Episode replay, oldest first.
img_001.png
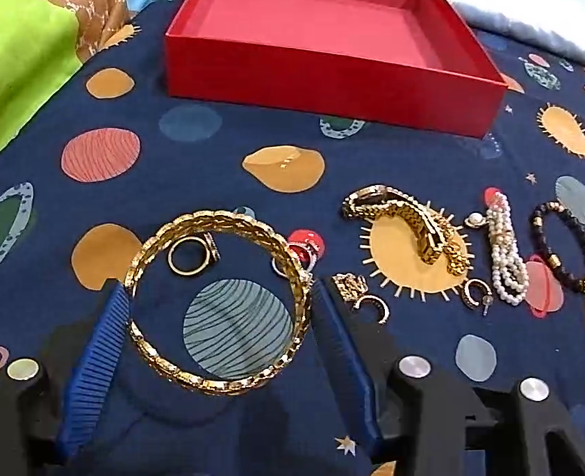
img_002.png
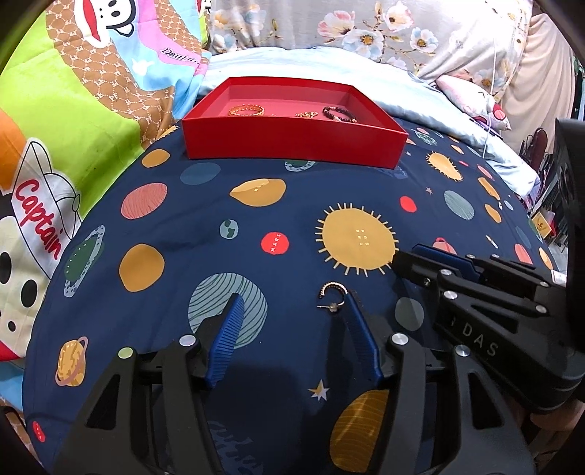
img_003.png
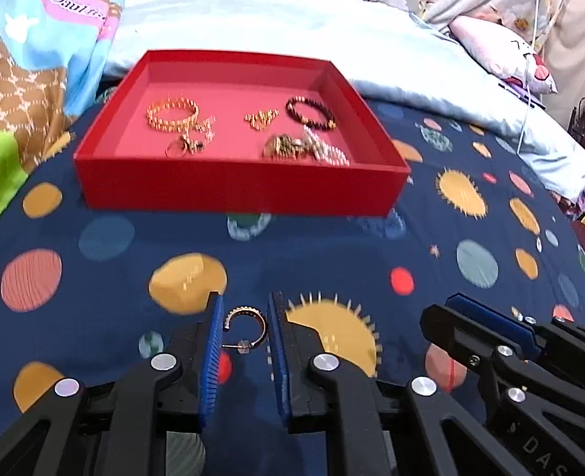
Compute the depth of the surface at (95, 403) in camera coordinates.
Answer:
6.2 cm.
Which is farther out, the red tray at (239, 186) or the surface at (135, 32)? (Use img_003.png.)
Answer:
The surface at (135, 32).
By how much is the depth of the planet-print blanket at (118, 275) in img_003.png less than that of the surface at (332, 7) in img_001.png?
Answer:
23.4 cm.
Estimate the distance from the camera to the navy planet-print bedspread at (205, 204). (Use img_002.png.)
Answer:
17.4 cm.
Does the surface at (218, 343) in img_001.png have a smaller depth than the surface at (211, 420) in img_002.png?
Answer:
No.
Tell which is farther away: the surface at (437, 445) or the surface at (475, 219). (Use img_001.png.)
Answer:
The surface at (475, 219).
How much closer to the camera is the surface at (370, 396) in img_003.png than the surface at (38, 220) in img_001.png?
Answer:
12.4 cm.
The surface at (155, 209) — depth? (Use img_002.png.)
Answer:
16.6 cm.
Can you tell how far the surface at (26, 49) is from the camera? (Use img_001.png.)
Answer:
22.4 cm.
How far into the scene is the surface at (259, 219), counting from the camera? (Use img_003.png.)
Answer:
23.3 cm.
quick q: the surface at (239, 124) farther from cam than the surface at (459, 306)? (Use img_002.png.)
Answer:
Yes.
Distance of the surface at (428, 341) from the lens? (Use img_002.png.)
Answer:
11.6 cm.
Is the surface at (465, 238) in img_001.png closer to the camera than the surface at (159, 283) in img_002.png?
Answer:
No.
